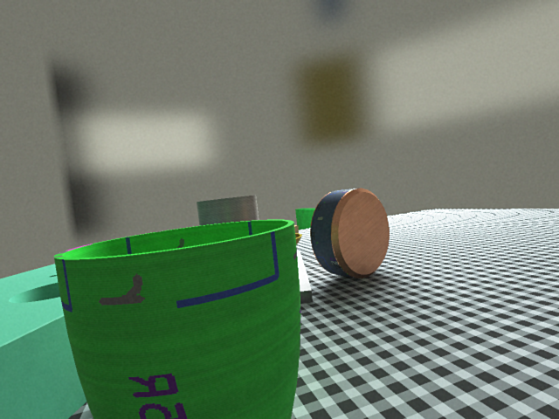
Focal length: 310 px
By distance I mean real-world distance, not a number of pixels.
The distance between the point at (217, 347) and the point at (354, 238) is 22.1 cm.
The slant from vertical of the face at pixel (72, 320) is 3 degrees.
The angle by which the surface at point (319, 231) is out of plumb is 11 degrees.
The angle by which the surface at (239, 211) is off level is 90 degrees.
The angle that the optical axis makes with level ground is 2 degrees.
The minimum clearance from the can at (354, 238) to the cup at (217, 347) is 13.8 cm.
